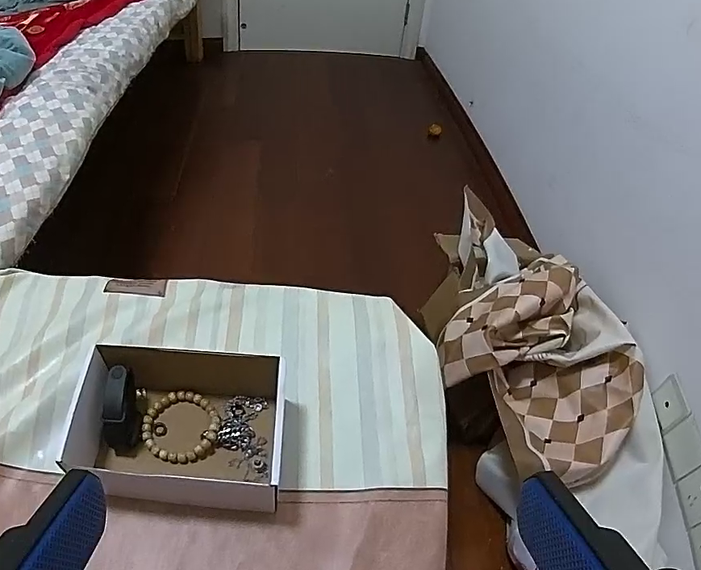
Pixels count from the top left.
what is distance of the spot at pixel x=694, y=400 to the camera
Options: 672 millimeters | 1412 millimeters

672 millimeters

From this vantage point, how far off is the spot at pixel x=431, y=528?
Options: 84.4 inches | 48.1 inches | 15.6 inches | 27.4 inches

15.6 inches

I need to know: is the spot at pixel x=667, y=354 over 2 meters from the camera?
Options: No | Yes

No

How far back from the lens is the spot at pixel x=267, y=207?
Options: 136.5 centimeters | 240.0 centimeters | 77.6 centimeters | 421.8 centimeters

136.5 centimeters

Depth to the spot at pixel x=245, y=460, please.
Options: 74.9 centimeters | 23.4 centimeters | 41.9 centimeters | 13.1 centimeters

41.9 centimeters

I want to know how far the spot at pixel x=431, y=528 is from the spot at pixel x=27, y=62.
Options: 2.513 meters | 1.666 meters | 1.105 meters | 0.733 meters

1.105 meters

